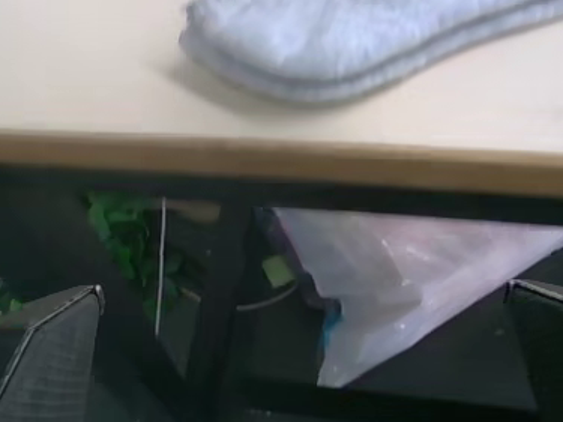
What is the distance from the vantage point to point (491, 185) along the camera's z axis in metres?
0.216

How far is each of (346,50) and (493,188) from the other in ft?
0.241

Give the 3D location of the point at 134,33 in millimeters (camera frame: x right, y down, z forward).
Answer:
(-67, -80, 270)

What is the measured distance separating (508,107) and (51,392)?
19.5 centimetres

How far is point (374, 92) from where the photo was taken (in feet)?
0.749

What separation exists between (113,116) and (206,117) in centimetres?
3.9

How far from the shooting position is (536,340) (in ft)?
0.322

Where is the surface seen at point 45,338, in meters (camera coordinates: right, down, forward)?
(-0.032, 0.017, 0.077)

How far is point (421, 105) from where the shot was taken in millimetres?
225

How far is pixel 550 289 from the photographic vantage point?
3.88 inches

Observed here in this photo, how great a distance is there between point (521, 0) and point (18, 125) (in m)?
0.209

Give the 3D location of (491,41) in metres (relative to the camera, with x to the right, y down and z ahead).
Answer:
(0.082, -0.066, 0.243)

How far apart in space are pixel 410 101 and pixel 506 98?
35mm

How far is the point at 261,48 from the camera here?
0.225 m

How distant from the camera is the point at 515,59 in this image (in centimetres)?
23.7

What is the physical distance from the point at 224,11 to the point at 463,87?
97 millimetres

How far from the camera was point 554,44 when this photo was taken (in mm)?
241

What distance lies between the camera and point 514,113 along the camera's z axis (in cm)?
22.1
